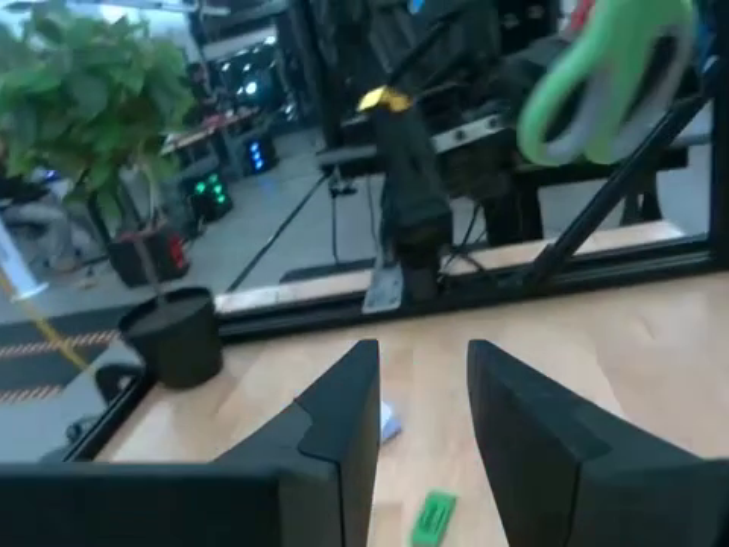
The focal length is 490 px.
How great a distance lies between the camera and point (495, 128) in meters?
0.274

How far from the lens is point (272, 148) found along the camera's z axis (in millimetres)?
5188

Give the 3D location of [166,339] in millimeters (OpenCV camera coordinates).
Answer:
(-228, 76, 572)

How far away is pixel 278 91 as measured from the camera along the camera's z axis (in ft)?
16.569

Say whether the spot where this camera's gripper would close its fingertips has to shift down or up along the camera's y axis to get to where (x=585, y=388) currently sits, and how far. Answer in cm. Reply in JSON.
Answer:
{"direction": "down", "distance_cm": 8.5}

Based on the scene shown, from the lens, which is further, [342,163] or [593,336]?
[342,163]

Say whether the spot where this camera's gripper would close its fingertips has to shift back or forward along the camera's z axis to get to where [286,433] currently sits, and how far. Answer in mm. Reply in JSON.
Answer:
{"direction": "back", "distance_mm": 43}

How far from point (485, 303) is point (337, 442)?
22.58 inches

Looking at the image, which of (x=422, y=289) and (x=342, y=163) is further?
(x=342, y=163)

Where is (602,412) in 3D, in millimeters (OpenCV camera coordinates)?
(35, 20, 70)

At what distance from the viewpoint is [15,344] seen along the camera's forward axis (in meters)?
3.299

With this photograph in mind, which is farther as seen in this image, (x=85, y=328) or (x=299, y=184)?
(x=299, y=184)

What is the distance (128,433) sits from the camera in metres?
0.562

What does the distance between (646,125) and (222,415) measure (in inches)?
19.27

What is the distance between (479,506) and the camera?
1.179 feet

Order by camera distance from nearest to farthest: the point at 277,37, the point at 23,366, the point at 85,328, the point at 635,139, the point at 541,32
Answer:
the point at 635,139 → the point at 541,32 → the point at 23,366 → the point at 85,328 → the point at 277,37

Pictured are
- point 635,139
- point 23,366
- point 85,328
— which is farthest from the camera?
point 85,328

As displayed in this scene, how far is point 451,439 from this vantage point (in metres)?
0.429

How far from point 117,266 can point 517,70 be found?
4020mm

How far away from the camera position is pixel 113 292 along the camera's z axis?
3.792 m

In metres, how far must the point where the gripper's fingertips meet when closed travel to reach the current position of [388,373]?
0.444

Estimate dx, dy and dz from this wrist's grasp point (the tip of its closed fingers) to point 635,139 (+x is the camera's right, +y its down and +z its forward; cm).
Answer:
(11.1, -8.2, 11.3)

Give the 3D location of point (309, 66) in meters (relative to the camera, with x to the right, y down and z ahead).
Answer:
(-0.117, -0.441, 1.052)

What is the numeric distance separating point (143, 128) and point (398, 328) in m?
0.363

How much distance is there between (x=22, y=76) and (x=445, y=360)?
0.477 metres

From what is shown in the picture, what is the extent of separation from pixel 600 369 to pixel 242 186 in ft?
17.165

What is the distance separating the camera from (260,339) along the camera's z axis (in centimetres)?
68.6
